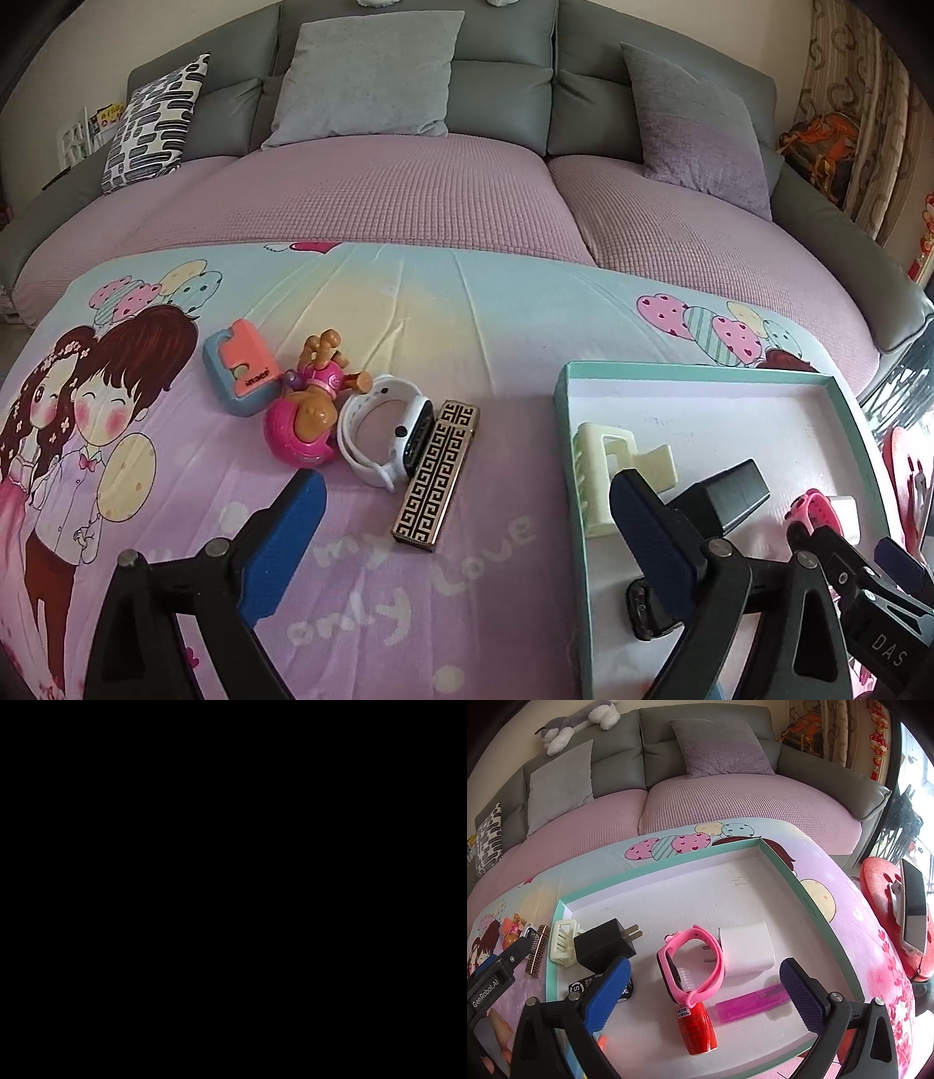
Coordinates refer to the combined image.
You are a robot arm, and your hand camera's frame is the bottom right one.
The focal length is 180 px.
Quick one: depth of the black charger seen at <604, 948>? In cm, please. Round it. 14
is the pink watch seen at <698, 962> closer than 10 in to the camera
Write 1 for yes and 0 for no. 1
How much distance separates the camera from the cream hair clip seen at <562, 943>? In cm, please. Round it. 15
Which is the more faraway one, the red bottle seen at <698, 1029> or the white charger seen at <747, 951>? white charger
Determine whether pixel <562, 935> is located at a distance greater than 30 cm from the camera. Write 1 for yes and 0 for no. 0
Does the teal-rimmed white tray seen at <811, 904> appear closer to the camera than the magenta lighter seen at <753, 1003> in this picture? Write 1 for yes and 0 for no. 0
